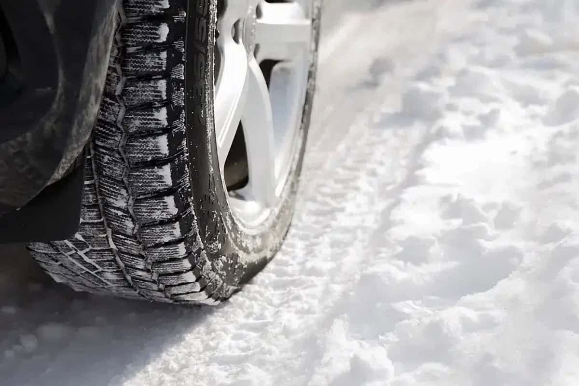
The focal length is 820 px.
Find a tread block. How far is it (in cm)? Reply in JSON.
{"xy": [156, 146], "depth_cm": 62.4}
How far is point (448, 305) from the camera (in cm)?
72.0
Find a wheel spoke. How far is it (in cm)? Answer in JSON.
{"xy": [258, 136], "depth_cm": 85.5}
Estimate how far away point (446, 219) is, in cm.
83.2
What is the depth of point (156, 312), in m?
0.790
